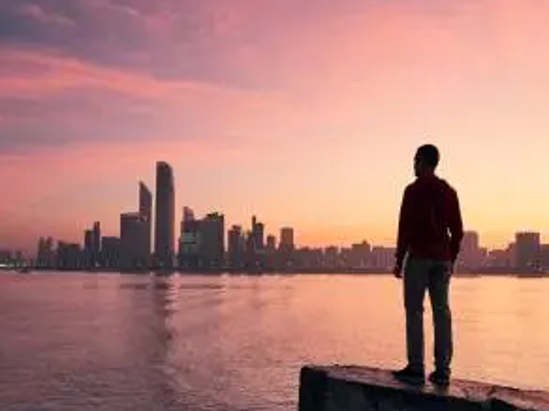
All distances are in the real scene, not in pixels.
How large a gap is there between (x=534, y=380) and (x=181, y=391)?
12.0 metres

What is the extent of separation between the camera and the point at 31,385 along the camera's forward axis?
19.5 m

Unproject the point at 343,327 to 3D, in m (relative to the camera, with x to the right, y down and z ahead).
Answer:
(4.79, 8.56, 43.12)

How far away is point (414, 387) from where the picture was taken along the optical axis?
21.9 feet

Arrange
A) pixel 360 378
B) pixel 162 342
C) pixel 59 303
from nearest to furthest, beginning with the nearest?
pixel 360 378
pixel 162 342
pixel 59 303

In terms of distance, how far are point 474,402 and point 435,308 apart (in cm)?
146

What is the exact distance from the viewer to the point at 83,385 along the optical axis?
19.5 metres

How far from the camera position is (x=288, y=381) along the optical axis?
20297 millimetres

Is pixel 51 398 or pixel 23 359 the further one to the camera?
pixel 23 359

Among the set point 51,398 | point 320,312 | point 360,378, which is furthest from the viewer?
point 320,312

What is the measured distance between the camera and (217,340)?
1306 inches

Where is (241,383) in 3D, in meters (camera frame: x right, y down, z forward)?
(-1.05, 5.78, 19.98)

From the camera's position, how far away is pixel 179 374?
21824mm

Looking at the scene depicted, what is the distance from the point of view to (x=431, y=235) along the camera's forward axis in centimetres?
764

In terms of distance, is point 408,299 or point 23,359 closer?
point 408,299

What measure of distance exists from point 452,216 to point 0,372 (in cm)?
1938

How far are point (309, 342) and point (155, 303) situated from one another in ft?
138

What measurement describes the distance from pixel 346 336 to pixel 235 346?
858 centimetres

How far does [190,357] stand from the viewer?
86.5 feet

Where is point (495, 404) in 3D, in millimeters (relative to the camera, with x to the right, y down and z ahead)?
(2207, 1998, 6132)

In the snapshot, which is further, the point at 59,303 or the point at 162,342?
the point at 59,303

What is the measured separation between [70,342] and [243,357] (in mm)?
10755

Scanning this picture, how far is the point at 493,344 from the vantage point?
1291 inches
